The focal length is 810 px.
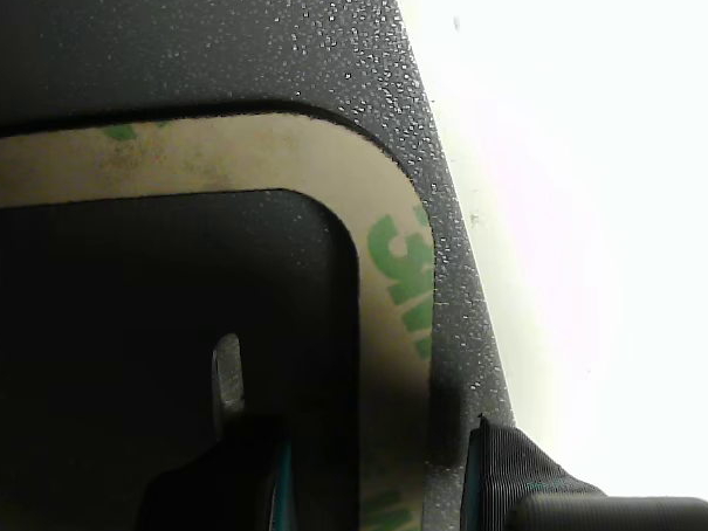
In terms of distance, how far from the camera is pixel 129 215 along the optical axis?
111 mm

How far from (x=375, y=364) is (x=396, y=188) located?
0.028m

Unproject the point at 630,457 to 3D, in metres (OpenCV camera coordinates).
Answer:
(0.052, 0.036, 0.140)

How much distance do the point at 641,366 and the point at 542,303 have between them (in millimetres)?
24

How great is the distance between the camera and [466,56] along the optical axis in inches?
4.25

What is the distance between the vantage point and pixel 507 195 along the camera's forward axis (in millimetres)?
117

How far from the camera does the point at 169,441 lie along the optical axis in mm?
127

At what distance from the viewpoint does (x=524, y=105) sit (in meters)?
0.112

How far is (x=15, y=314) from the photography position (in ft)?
0.377

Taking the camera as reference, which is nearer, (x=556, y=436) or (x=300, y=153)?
(x=300, y=153)

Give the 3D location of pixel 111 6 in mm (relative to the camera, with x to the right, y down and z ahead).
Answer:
(-33, -35, 99)

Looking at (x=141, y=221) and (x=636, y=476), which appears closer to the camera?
(x=141, y=221)

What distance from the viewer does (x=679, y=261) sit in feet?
0.408

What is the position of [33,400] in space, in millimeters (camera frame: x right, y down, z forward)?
(-53, 22, 121)

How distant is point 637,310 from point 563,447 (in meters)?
0.028

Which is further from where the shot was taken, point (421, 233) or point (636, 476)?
point (636, 476)

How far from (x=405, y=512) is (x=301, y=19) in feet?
0.272

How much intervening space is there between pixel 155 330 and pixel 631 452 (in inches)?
3.46

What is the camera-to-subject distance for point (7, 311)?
11.5cm

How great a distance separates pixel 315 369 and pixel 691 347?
0.218 feet

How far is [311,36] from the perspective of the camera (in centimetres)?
10.5
